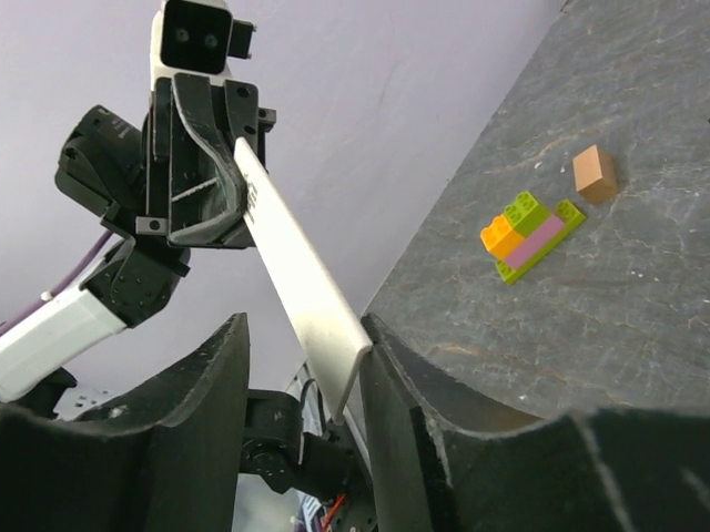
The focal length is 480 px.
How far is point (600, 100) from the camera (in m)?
0.51
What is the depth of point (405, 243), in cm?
82.3
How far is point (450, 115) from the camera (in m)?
0.79
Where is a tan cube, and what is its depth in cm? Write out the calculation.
Position in the image: (594, 169)
Endpoints: (589, 148), (600, 203)
Size in pixels = √((600 - 589)² + (203 - 148)²) = 56 px
Actual size ≈ 5.3 cm
Distance = focal length × actual size / size in pixels = 480 × 5.3 / 56 = 45.4 cm
